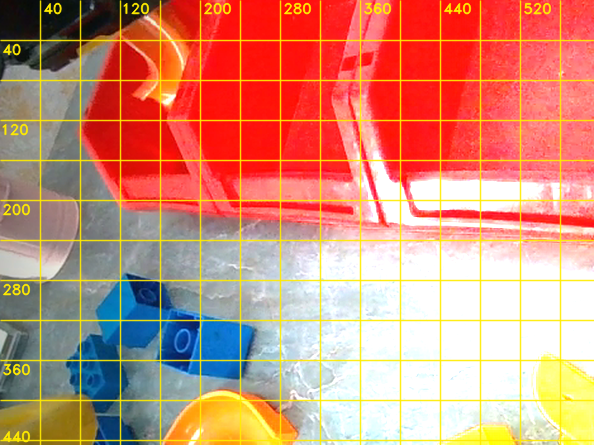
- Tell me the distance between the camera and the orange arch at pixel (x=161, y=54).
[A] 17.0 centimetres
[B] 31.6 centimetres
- [B]
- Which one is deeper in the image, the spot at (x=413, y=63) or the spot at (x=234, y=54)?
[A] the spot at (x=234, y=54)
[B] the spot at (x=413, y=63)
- [A]
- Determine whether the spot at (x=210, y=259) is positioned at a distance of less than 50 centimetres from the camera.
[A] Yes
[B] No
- [A]
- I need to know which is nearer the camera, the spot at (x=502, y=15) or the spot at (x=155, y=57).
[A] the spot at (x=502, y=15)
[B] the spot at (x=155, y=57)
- [A]
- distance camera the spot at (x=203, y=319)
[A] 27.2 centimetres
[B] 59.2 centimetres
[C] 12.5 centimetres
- [A]
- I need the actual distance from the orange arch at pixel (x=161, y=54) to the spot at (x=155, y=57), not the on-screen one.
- 0.4 centimetres
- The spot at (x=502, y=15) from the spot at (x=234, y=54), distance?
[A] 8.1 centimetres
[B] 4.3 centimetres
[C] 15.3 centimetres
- [C]
